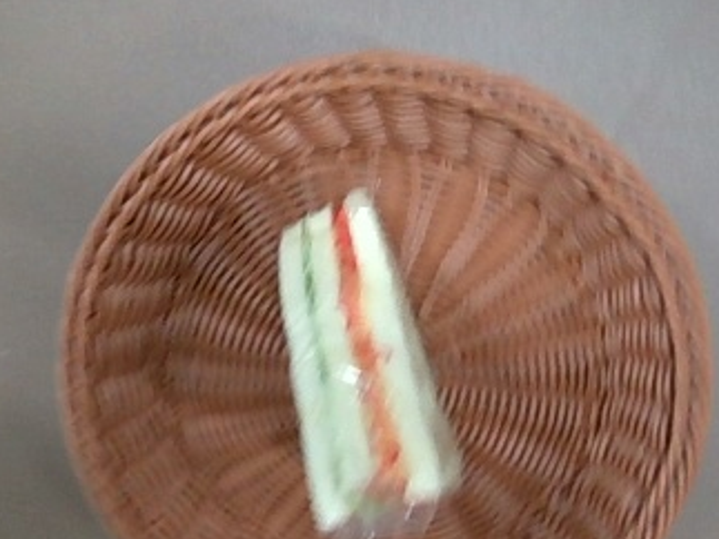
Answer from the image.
How much further from the camera does the spot at 455,243 appear to be than the sandwich seen at 359,373?
A: 7.0 cm
B: 14.4 cm
Answer: A
How much further from the camera does the spot at 47,444 appear to be than the spot at 121,243?
A: 6.8 cm
B: 2.7 cm
C: 4.3 cm
D: 10.9 cm
Answer: A
Find the depth of the spot at 41,290.
A: 44.9 cm
B: 85.7 cm
Answer: A
What's the range from the camera to the basket seen at 599,506?
A: 72.1 cm
B: 22.9 cm
C: 12.9 cm
D: 40.6 cm
Answer: D
What's the depth of the spot at 510,297 in this frame?
A: 137.6 cm
B: 75.6 cm
C: 41.5 cm
Answer: C
How far off is the spot at 252,226 from whoever took this picture?
A: 42.2 cm
B: 21.1 cm
Answer: A
depth of the spot at 132,45
A: 22.0 cm
B: 42.8 cm
C: 83.2 cm
D: 161.6 cm
Answer: B
